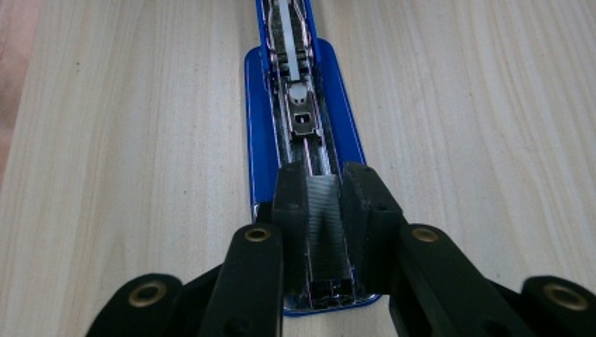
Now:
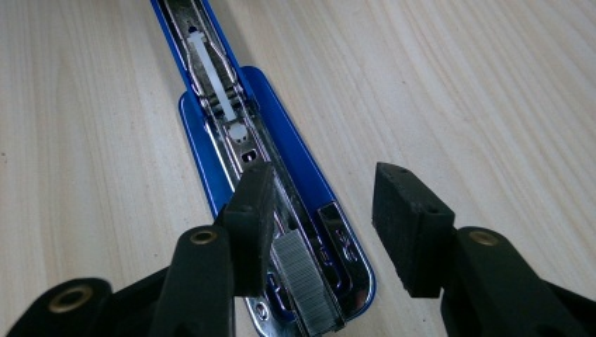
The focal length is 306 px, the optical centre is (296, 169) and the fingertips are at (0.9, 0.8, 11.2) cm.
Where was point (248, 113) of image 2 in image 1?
[311, 79]
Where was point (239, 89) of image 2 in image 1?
[310, 53]
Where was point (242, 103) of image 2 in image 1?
[309, 68]
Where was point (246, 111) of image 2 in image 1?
[310, 77]
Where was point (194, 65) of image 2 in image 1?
[273, 21]
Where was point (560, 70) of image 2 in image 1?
out of view
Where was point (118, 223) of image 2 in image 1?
[159, 153]
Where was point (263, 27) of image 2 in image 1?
[344, 8]
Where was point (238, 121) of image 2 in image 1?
[301, 83]
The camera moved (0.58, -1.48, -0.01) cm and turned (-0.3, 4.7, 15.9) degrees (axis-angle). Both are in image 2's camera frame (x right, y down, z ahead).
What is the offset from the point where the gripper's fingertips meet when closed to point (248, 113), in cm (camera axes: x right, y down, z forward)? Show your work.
Same point in image 1: (311, 79)
Lens distortion: small
Corrected for the turn = (311, 79) rotated by (0.3, -4.7, -15.9) degrees = (261, 80)
Shift in y = 80 - 113 = -33 px
Pixels from centre = 80 - 169 = -89 px
Depth = (focal length * move down - pixels from centre * move ahead) / shift = (306 * (-1.48) - (-89) * (-0.01)) / (-33) = (-452.88 - 0.89) / (-33) = -453.77 / (-33) = 13.8 cm
Right of the camera = (x - centre x) * depth / focal length = (248 - 296) * 13.8 / 306 = -2.2 cm
Down from the camera = (y - centre y) * depth / focal length = (113 - 169) * 13.8 / 306 = -2.5 cm
From the fingertips = (right, down, depth) - fingertips = (-2.2, -2.5, 13.8) - (0.9, 0.8, 11.2) = (-3.1, -3.3, 2.6) cm
Would closing now pinch that exact spot? no
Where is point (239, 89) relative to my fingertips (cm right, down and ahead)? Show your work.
Same point in image 1: (310, 53)
Lens distortion: small
Corrected for the turn = (310, 53) rotated by (0.3, -4.7, -15.9) degrees = (252, 55)
Shift in y = 55 - 89 = -34 px
Pixels from centre = 55 - 169 = -114 px
Depth = (focal length * move down - pixels from centre * move ahead) / shift = (306 * (-1.48) - (-114) * (-0.01)) / (-34) = (-452.88 - 1.14) / (-34) = -454.02 / (-34) = 13.4 cm
Right of the camera = (x - centre x) * depth / focal length = (239 - 296) * 13.4 / 306 = -2.5 cm
Down from the camera = (y - centre y) * depth / focal length = (89 - 169) * 13.4 / 306 = -3.5 cm
From the fingertips = (right, down, depth) - fingertips = (-2.5, -3.5, 13.4) - (0.9, 0.8, 11.2) = (-3.4, -4.3, 2.2) cm
Would closing now pinch that exact spot? no
